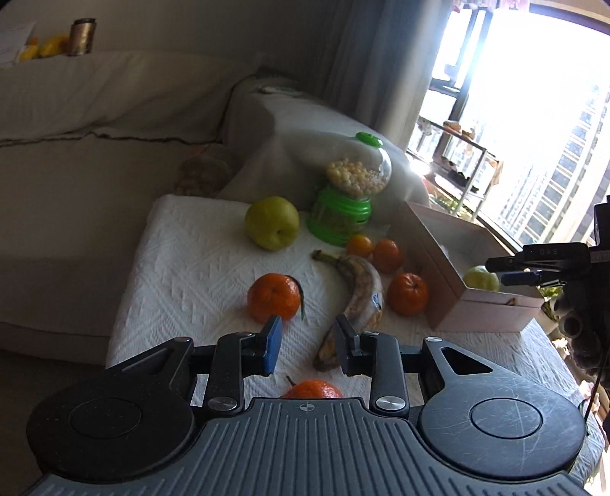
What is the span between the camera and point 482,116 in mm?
2015

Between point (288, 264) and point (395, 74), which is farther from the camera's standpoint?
point (395, 74)

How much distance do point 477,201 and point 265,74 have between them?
1941mm

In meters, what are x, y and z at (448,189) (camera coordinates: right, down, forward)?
(1.161, -0.513, 2.095)

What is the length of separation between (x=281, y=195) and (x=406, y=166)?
0.656 feet

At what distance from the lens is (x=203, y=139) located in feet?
2.50

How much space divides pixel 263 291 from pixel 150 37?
3.630 ft

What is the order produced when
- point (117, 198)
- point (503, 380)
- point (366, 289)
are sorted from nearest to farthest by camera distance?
point (503, 380) < point (366, 289) < point (117, 198)

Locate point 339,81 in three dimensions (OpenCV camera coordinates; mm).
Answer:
(93, -473, 691)

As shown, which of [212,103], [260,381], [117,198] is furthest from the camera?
[212,103]

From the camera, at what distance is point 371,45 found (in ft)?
1.80

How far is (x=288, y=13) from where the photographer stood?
85.2cm

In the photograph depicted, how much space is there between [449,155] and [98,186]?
8.999ft

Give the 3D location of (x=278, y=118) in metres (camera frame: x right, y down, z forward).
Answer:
(-0.039, -0.186, 0.369)

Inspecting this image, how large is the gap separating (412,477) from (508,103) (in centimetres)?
278.4

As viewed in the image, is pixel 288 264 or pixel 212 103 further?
pixel 212 103

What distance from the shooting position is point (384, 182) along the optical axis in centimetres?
35.1

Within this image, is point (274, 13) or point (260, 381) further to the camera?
point (274, 13)

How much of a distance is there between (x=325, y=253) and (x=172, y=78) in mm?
782

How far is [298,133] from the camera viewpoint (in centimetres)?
35.9

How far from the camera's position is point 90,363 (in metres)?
0.49

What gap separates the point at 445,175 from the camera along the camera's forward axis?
1.99m

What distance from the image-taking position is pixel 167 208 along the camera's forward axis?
33.4cm
